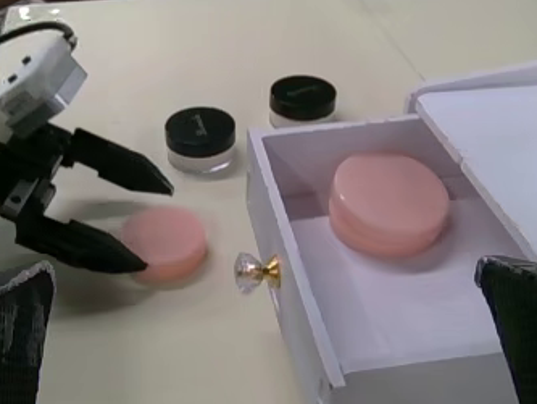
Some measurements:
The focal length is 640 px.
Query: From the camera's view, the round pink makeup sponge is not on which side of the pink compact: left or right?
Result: right
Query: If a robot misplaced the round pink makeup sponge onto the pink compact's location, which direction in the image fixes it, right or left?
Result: left
